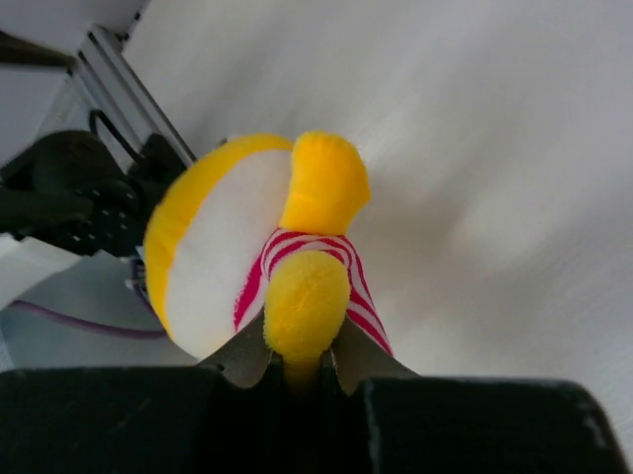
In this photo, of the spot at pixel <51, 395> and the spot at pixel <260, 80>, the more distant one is the spot at pixel <260, 80>.
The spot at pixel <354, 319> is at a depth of 4.3 inches.
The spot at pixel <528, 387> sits 1.3 inches from the camera.
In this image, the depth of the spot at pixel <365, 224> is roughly 11.7 inches.
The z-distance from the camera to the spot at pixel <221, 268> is 6.4 inches.
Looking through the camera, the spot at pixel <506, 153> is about 9.8 inches away.
